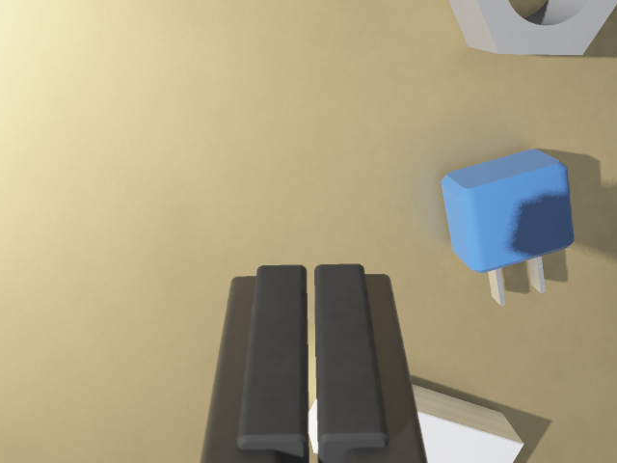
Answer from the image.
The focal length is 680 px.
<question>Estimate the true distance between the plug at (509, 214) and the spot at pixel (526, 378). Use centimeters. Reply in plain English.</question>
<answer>Approximately 7.2 cm.</answer>
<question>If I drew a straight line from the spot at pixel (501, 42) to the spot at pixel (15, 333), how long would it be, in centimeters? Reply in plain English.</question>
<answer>Straight line: 15.2 cm.</answer>
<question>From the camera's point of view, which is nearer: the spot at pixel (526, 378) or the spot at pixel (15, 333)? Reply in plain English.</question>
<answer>The spot at pixel (15, 333) is closest.</answer>
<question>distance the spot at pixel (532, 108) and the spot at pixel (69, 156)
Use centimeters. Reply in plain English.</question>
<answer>Approximately 12.8 cm.</answer>
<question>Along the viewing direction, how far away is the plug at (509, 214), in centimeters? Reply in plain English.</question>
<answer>18.0 cm.</answer>
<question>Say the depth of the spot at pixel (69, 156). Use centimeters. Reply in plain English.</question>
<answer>Roughly 17.7 cm.</answer>
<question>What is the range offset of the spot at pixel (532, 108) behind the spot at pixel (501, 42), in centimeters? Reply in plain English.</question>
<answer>That's about 2.9 cm.</answer>
